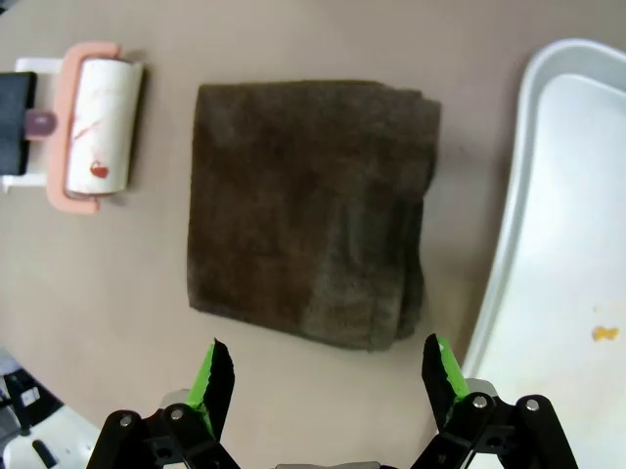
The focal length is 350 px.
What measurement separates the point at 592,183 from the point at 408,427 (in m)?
0.208

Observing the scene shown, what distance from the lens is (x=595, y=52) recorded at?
13.6 cm

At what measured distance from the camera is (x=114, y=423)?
86mm

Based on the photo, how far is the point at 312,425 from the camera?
0.255 m

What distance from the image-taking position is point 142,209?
0.904ft

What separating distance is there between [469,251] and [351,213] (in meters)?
0.075

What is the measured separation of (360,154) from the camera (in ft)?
0.662

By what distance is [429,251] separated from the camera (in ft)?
0.685

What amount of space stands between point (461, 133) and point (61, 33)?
439 millimetres

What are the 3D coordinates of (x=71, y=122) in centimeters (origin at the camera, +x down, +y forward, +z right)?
(-9.0, 21.6, -18.3)

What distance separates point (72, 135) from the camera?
21.7 centimetres

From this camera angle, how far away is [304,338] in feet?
0.767

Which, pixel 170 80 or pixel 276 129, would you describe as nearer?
pixel 276 129

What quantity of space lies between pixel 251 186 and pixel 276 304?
80 mm

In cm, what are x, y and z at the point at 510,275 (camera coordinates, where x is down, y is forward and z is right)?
(2.0, 19.1, 11.8)

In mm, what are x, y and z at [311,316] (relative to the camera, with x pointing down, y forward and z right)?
(48, 225, -1)

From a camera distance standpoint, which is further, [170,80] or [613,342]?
[170,80]

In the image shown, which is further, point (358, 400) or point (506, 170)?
point (358, 400)

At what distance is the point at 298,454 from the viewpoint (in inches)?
10.43

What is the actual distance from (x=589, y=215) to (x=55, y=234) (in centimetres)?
48.5

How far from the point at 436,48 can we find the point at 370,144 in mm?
77

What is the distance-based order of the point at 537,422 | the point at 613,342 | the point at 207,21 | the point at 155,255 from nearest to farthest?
the point at 537,422, the point at 613,342, the point at 207,21, the point at 155,255

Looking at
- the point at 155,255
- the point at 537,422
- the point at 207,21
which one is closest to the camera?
the point at 537,422
